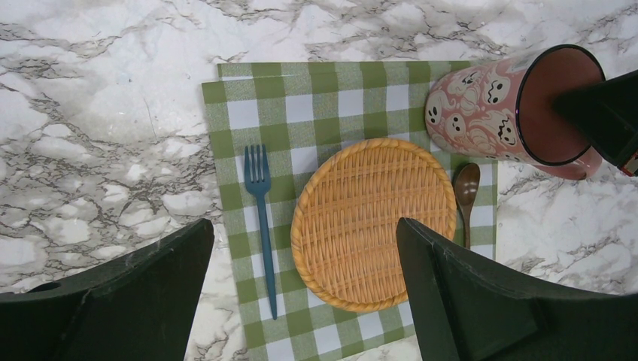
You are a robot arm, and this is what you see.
Counting pixel columns from the left edge, does the brown wooden spoon at (468,176) sit in a lower-numbered column than the fork at (256,163)?
no

If this image were mirrored top-to-bottom, would the fork at (256,163) then be to the right or left of the mug at (493,119)?
left

Sorting by position in the frame with the lowest in the image listed first, which of the brown wooden spoon at (468,176) or the mug at (493,119) comes first?
the brown wooden spoon

In a NumPy image array indexed as img[row, col] with row 0 at the top, is the row index of the mug at (493,119) larger than that of the brown wooden spoon at (468,176)?
no

